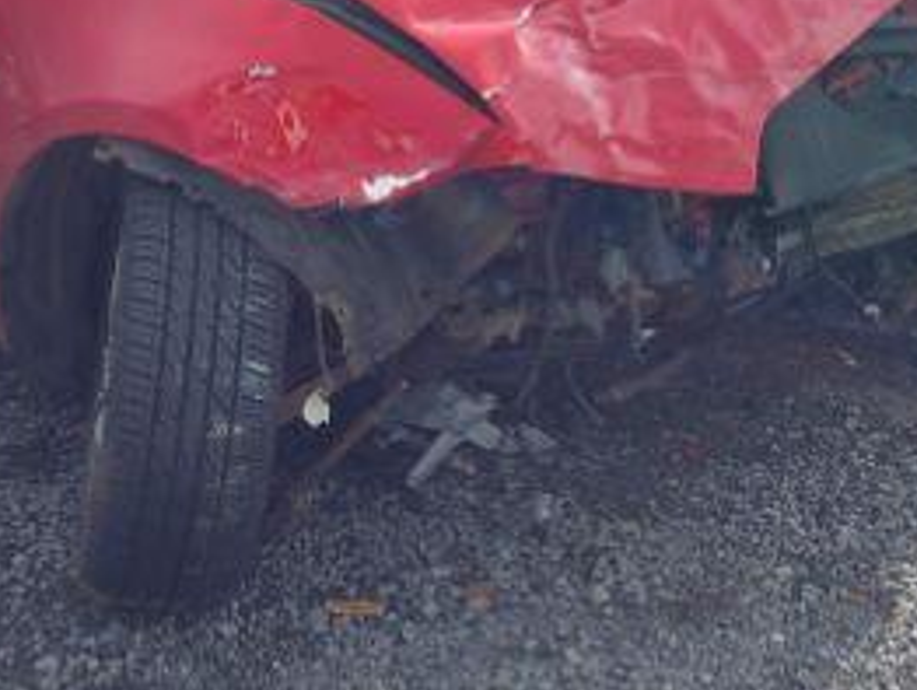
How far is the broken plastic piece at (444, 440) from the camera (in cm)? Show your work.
Opposite edges: (403, 478), (506, 431)
Real span ≈ 21.3 cm
Span in the image = √((506 − 403)² + (478 − 431)²) = 113 px
Focal length ≈ 1730 px
Depth = focal length × real span / span in the image = 1730 × 21.3 / 113 = 326.1 cm
